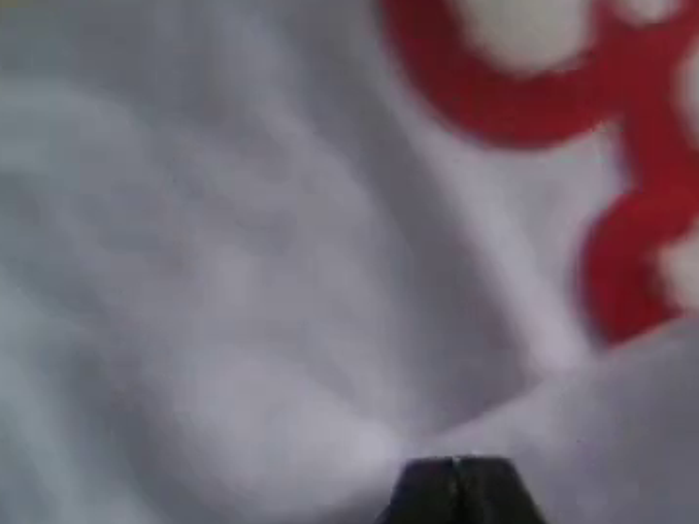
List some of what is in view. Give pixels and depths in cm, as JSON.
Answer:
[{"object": "T-shirt", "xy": [181, 338], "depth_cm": 13.6}]

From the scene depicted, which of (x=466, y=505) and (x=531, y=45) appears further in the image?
(x=531, y=45)

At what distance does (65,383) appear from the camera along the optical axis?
13.7cm

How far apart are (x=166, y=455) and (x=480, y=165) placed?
0.196 ft

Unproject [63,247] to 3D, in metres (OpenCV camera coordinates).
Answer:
(-0.040, -0.002, 0.140)

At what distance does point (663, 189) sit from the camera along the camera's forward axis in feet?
0.454

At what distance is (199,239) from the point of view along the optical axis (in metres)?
0.140

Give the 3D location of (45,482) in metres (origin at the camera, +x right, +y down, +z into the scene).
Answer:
(-0.040, 0.029, 0.133)

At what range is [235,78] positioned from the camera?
0.142m

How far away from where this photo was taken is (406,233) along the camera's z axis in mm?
137

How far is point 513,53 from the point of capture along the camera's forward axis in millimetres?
142

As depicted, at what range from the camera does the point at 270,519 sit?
129mm

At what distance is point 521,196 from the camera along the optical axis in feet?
0.453

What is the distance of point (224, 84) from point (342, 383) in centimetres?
4.7

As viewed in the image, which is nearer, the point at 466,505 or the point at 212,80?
the point at 466,505

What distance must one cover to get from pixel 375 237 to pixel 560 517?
47 millimetres
